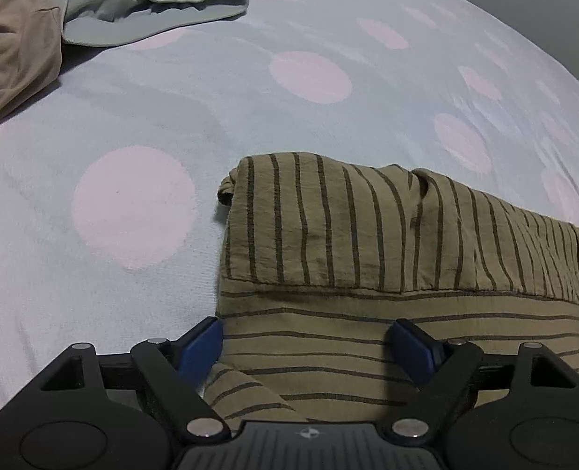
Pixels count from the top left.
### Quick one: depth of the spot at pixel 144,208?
15.9 centimeters

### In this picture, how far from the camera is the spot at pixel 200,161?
18.1 centimeters

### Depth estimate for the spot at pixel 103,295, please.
13.6 centimeters

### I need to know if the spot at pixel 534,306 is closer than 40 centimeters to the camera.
yep

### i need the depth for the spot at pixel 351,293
13.6 centimeters

